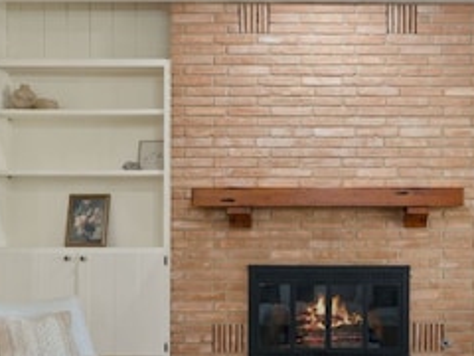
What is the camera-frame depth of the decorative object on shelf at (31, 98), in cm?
473.0
